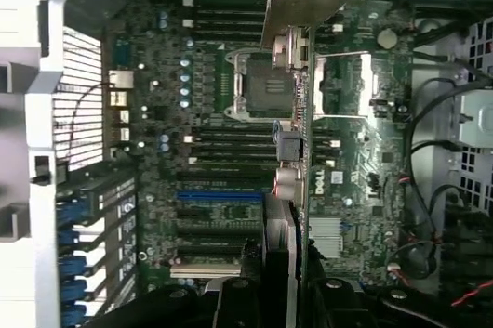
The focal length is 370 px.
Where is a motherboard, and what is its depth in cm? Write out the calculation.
Pixel: (203, 107)
Opposite edges: (110, 141), (402, 132)
Size in the image = sqrt((402 - 110)^2 + (141 - 132)^2) = 292 px
Actual size ≈ 29.9 cm
Distance = focal length * actual size / size in the image = 370 * 29.9 / 292 = 37.9 cm
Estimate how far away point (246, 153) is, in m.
0.383
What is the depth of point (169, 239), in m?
0.393
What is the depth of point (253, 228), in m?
0.391
